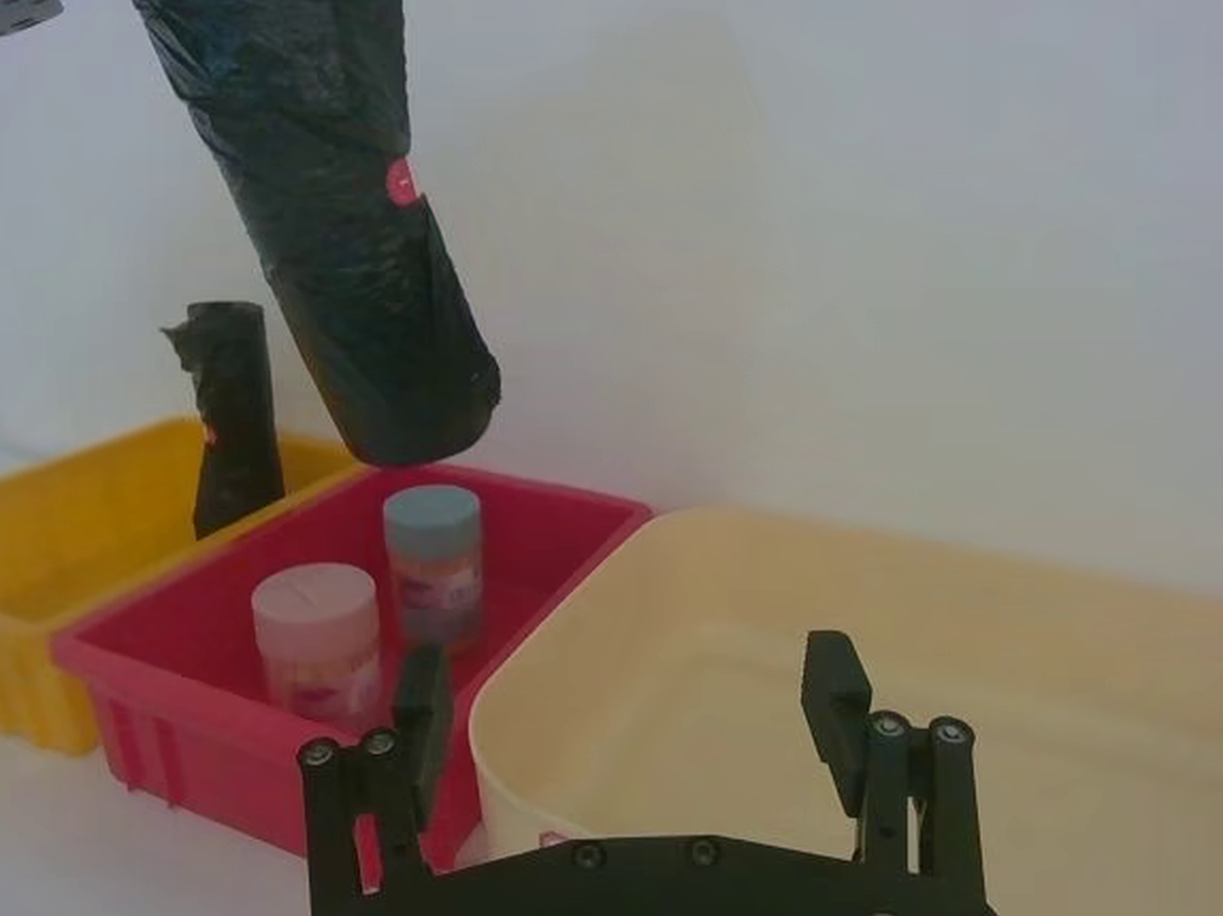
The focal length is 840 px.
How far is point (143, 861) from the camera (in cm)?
31.8
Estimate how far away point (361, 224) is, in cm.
18.8
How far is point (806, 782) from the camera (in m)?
0.363
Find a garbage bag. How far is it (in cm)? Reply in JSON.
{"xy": [288, 82], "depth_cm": 16.9}
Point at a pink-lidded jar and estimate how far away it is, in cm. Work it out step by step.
Location: (318, 635)
Endpoints: (261, 651), (378, 645)
Size in the image = √((378 − 261)² + (651 − 645)²) = 117 px
True size ≈ 4.5 cm
Depth = focal length × true size / size in the image = 840 × 4.5 / 117 = 32.3 cm
